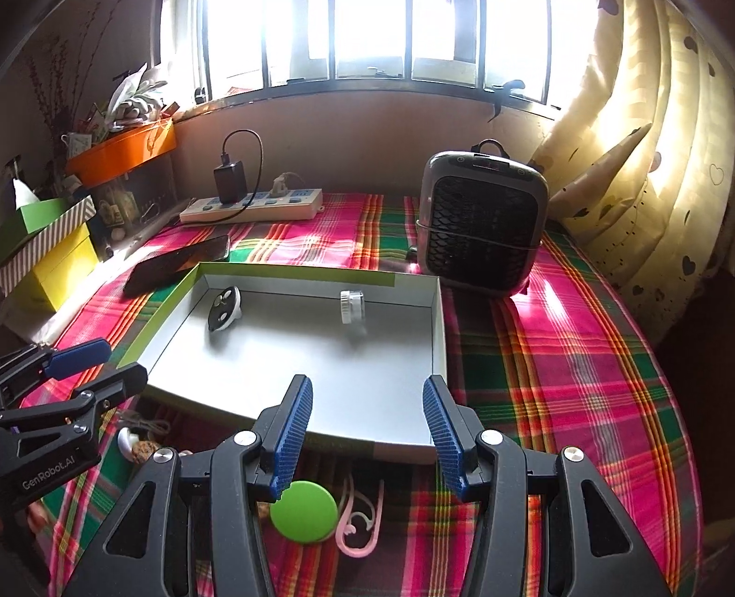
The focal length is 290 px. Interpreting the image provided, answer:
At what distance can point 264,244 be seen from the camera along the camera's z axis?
14.07 inches

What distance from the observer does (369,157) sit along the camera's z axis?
19.82 inches

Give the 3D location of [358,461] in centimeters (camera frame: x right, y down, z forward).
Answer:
(-0.6, 9.9, 15.5)

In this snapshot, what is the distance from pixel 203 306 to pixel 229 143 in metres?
0.430

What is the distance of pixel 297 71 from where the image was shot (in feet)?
1.418

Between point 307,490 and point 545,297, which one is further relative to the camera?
point 545,297

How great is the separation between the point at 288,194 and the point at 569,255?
454mm

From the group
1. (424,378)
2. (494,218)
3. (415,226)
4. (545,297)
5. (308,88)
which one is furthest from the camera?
(308,88)

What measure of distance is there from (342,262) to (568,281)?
289mm

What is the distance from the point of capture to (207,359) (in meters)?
0.213

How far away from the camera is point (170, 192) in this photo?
20.66 inches

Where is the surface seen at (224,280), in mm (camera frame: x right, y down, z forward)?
(-148, -19, 273)

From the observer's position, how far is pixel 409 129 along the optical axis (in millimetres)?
463

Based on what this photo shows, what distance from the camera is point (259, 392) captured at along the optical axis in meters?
0.193

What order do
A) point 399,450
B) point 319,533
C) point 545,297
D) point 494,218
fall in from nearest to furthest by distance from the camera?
point 319,533 < point 399,450 < point 494,218 < point 545,297

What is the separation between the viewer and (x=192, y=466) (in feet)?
0.208

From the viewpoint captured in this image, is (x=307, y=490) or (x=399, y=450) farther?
(x=399, y=450)

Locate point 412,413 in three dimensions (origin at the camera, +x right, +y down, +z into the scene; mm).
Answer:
(30, 77, 181)

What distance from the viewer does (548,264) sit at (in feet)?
1.102

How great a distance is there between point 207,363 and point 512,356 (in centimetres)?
25.6

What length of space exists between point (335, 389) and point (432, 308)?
0.111m

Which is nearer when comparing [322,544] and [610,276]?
[322,544]

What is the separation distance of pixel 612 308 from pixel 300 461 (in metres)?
0.377
